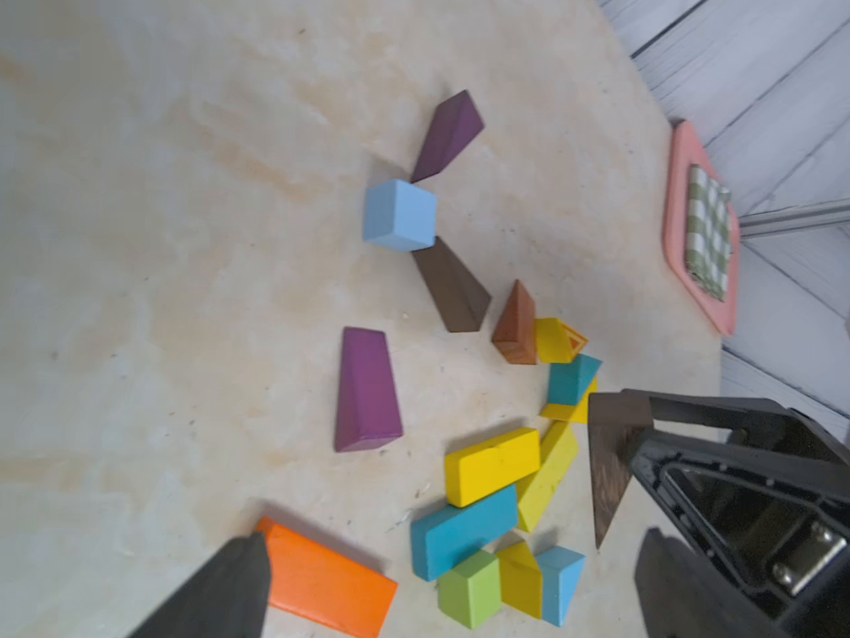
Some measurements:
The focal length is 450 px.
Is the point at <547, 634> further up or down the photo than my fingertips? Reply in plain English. The point at <547, 634> is further down in the photo.
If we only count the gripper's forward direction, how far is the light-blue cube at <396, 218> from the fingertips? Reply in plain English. The forward distance from the fingertips along the approach axis to the light-blue cube at <396, 218> is 17.7 centimeters.
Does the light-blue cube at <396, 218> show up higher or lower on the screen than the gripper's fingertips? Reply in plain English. In the camera image, the light-blue cube at <396, 218> appears higher than the gripper's fingertips.
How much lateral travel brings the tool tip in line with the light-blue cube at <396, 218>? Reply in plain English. Measured left/right from the fingertips, the light-blue cube at <396, 218> sits 2.4 centimeters left.
